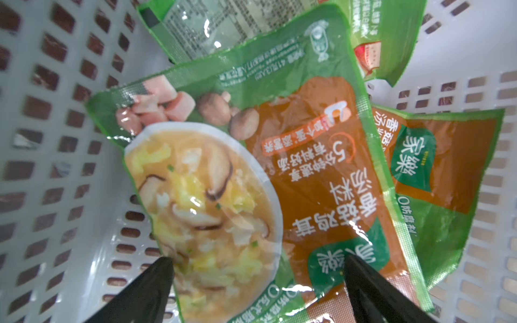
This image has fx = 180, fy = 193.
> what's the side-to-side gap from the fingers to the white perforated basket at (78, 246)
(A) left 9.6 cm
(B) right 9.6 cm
(A)
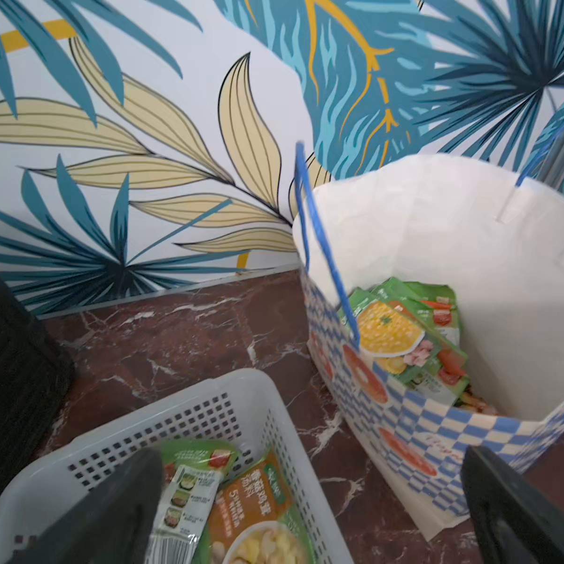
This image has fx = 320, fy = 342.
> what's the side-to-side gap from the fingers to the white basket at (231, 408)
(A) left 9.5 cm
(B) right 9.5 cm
(A)
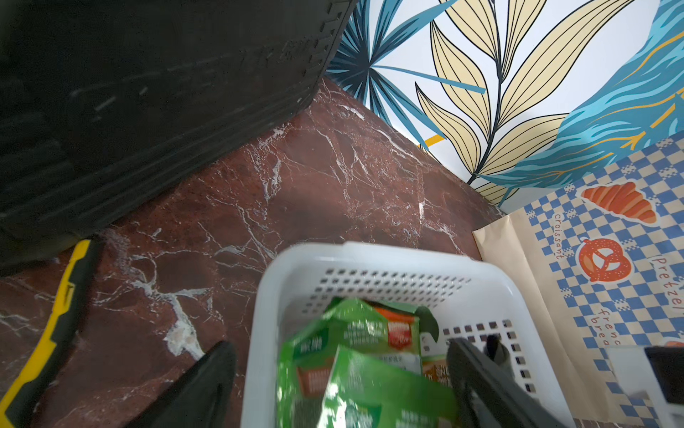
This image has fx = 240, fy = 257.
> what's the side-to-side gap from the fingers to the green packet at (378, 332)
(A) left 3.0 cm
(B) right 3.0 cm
(B)
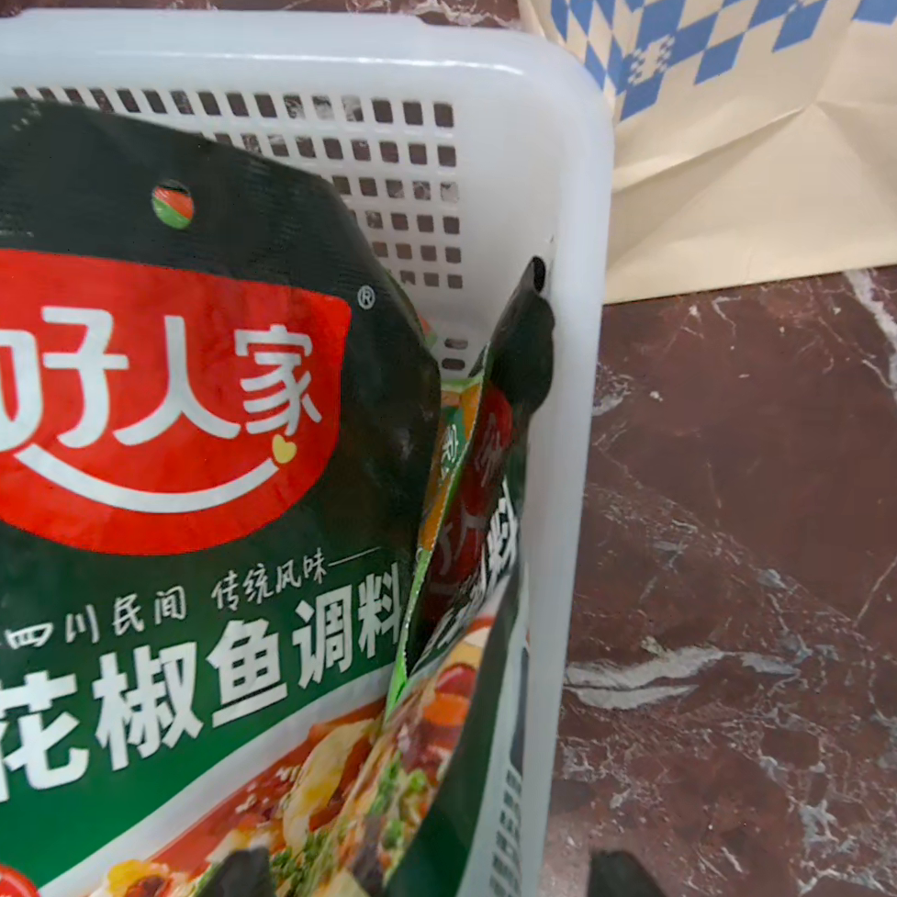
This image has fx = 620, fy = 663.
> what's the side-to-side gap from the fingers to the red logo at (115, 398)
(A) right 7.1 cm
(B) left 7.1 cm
(B)
